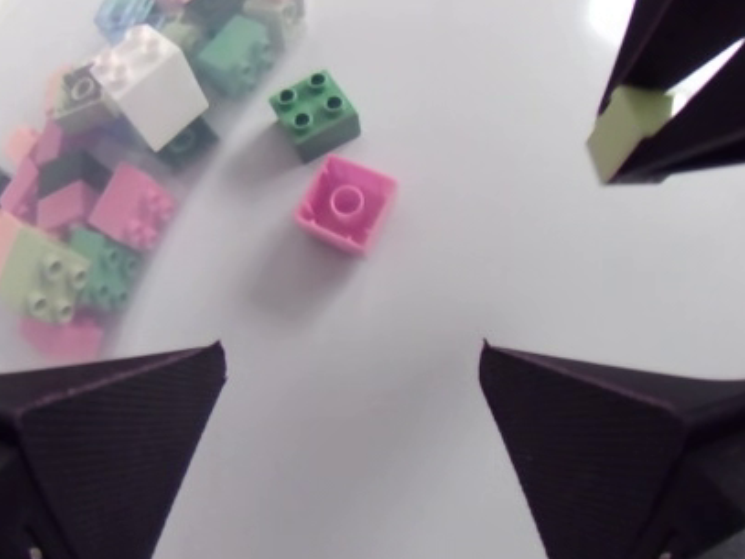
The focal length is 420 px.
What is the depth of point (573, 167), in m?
0.18
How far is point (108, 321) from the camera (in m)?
0.17
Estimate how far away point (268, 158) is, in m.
0.20
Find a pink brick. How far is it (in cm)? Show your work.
Position in the image: (345, 206)
Edges: (309, 185), (381, 221)
Span in pixels = √((381 - 309)² + (221 - 185)²) = 80 px
Physical span ≈ 3.3 cm
Distance from the camera = focal length × physical span / span in pixels = 420 × 3.3 / 80 = 17.3 cm
